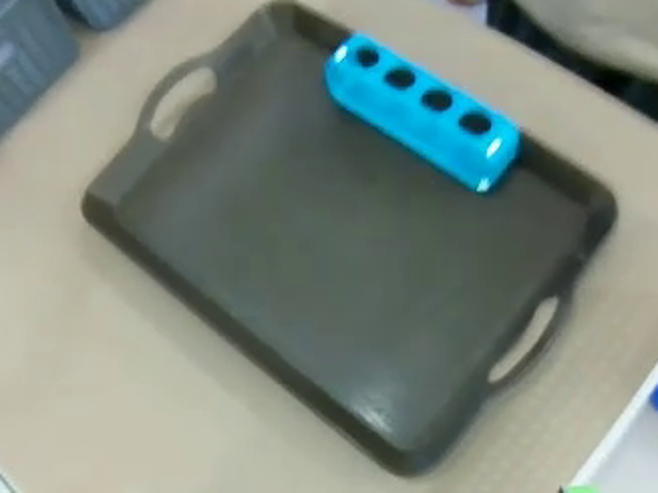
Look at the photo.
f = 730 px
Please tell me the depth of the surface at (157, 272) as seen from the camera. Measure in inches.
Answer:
23.5
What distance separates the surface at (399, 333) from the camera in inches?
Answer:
22.4
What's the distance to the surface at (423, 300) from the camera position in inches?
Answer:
22.7
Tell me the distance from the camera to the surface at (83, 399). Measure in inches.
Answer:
23.4
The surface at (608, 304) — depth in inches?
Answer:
21.9
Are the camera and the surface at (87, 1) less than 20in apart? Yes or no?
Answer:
no
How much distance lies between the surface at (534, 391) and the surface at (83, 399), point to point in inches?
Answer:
14.7
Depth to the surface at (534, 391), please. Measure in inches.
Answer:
21.2
